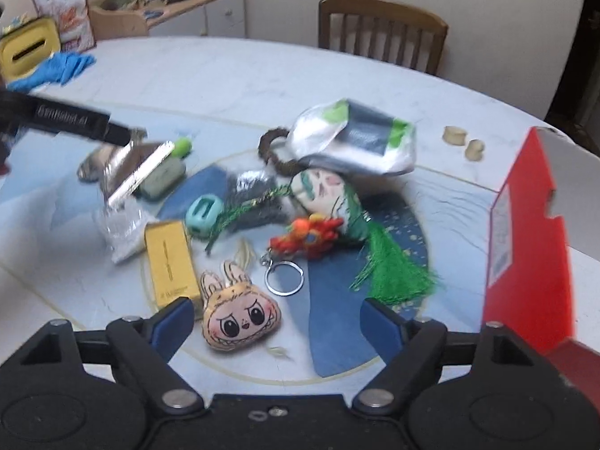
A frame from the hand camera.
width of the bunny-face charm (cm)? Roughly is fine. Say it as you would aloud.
Four centimetres.
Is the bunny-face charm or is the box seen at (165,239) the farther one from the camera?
The box.
